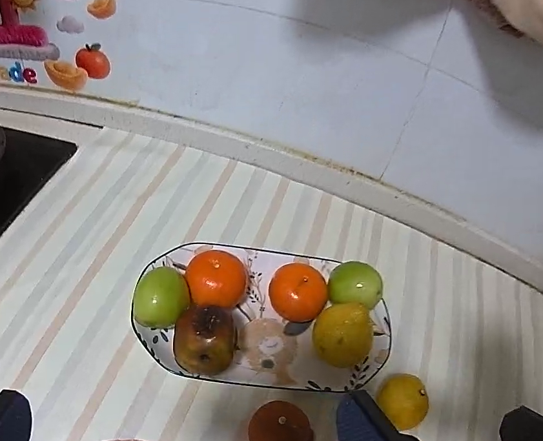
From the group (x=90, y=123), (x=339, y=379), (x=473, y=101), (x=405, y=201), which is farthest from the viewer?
(x=90, y=123)

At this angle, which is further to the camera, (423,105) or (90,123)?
(90,123)

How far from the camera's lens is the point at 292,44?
0.44 metres

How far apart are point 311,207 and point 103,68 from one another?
366mm

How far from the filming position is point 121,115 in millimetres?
571

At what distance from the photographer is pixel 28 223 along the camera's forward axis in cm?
44.0

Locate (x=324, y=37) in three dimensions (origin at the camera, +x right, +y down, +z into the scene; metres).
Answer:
(0.070, -0.213, 0.427)

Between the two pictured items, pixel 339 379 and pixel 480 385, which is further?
pixel 480 385

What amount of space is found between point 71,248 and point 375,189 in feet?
1.34

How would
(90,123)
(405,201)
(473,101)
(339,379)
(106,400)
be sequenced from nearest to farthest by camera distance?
(106,400) < (339,379) < (473,101) < (405,201) < (90,123)

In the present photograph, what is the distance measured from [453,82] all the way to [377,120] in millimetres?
114

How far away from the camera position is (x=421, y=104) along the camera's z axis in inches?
17.68

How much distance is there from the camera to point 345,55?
17.21 inches

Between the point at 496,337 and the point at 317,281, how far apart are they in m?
0.30

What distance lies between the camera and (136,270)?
1.406 ft

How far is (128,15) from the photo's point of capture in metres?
0.46

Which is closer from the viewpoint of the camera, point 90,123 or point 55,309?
point 55,309

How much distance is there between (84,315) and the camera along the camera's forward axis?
0.38 m

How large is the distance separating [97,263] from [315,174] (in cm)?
31.8

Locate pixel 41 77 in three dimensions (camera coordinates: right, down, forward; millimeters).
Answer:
(-368, -258, 558)

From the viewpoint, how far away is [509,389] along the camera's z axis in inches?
16.76

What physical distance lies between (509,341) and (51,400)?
1.910 ft

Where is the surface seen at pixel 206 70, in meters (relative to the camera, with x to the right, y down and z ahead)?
(-0.077, -0.201, 0.499)
